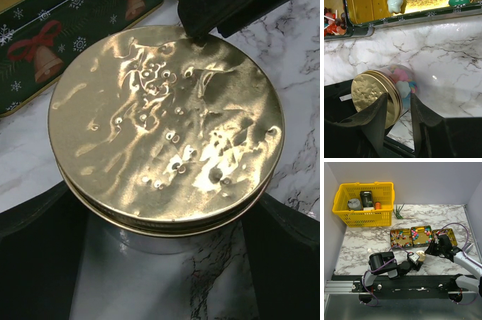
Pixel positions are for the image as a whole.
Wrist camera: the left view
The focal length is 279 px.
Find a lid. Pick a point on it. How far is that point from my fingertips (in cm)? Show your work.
Where the fingertips would meet: at (169, 188), depth ≈ 14.9 cm
Lid: at (166, 121), depth ≈ 9.4 cm
Ahead = object depth − fingertip depth = 9.4 − 14.9 = -5.5 cm
Right of the fingertips ≈ 0.1 cm
Down from the fingertips ≈ -2.9 cm
Straight-line distance = √(ahead² + right² + down²) = √((-5.5)² + 0.1² + (-2.9)²) = 6.2 cm
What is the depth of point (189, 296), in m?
0.130
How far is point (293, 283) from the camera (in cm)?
7.4
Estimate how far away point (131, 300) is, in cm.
12.7
